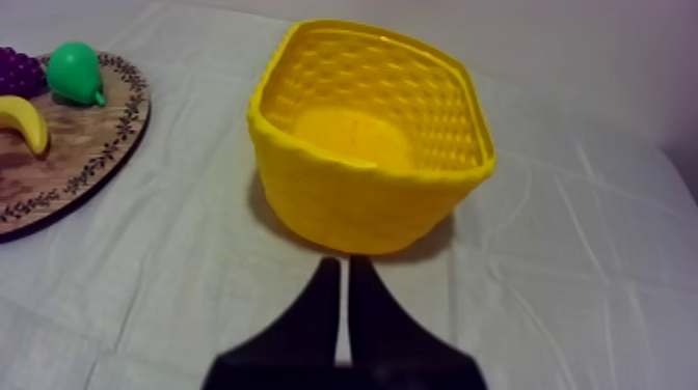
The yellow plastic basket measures 0.158m across.
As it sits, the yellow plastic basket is 0.108m tall.
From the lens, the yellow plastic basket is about 0.425m away.
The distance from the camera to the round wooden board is 0.322m.
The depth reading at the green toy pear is 0.333m.
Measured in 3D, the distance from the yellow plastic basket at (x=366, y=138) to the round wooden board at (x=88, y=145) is 0.287m.
